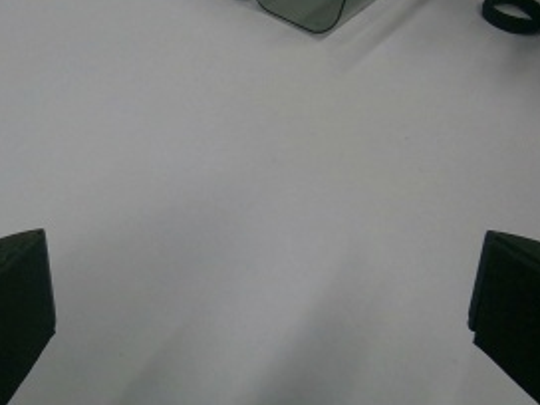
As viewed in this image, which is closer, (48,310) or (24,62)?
(48,310)

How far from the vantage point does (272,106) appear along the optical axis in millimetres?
223

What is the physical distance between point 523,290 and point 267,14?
0.247 metres

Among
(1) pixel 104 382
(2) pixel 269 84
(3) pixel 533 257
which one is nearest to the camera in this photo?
(3) pixel 533 257

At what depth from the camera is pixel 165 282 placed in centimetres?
14.8

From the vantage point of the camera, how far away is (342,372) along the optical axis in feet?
0.465

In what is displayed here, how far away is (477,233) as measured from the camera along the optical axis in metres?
0.194

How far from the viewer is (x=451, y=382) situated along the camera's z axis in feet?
0.485

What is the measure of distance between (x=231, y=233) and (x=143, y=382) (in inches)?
2.52

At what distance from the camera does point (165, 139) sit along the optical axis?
0.192 m

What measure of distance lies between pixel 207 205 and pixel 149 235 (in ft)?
0.089

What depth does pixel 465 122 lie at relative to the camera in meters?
0.245

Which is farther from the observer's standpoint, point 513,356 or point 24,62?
point 24,62

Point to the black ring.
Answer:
[513, 10]

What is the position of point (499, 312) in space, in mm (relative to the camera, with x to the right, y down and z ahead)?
(43, 21, 87)

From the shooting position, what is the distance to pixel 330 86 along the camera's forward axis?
243 mm

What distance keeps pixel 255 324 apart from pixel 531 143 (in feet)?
0.612

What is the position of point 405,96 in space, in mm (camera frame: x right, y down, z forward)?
(74, -59, 251)
